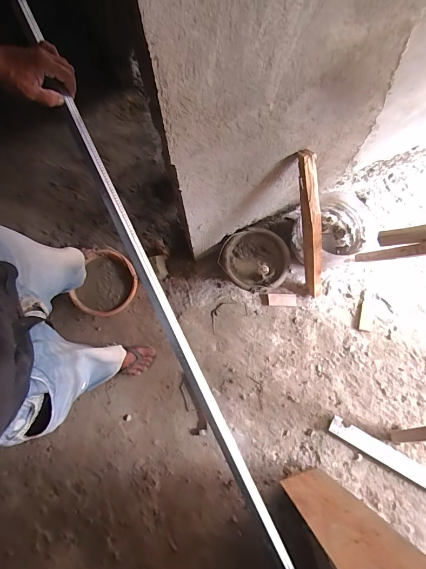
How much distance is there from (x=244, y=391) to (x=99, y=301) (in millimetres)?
636

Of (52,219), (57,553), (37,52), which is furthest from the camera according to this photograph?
(52,219)

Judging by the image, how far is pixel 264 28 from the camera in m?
0.456

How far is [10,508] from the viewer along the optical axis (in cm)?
126.5

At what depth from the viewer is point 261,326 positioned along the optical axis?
54.41 inches

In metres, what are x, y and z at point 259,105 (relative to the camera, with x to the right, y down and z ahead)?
(0.087, -0.338, 0.606)

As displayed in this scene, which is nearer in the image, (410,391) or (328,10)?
(328,10)

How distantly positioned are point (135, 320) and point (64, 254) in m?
0.583

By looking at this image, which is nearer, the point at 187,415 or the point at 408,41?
the point at 408,41

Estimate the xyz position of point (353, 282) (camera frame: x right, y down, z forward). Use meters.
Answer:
(0.592, -0.018, 1.432)

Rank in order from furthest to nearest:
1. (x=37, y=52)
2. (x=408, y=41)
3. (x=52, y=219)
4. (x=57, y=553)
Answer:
1. (x=52, y=219)
2. (x=57, y=553)
3. (x=408, y=41)
4. (x=37, y=52)

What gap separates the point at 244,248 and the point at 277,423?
0.656m

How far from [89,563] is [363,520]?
94.0cm

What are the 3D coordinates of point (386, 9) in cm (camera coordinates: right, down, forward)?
(29.2, -46.3, 52.2)

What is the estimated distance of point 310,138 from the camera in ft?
2.683

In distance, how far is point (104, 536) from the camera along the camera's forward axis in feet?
4.113

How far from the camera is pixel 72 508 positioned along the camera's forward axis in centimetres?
127.5

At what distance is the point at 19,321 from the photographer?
1.690 ft

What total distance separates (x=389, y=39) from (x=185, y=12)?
0.450 m

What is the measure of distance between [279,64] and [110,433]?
50.51 inches

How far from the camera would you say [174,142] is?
24.08 inches

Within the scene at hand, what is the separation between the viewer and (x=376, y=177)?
145.9 centimetres
